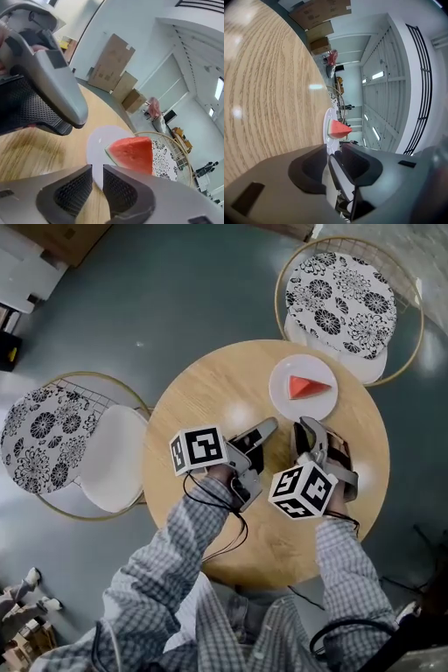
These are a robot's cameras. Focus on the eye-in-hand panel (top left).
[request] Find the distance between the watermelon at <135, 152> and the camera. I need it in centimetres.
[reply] ~12.8 centimetres.
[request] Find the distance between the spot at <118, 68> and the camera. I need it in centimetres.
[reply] ~210.8 centimetres.
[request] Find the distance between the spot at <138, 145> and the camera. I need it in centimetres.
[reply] ~12.5 centimetres.
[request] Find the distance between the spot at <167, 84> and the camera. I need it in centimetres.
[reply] ~371.4 centimetres.
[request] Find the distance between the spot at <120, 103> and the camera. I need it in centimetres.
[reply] ~289.3 centimetres.
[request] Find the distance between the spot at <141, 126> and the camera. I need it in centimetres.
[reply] ~293.9 centimetres.
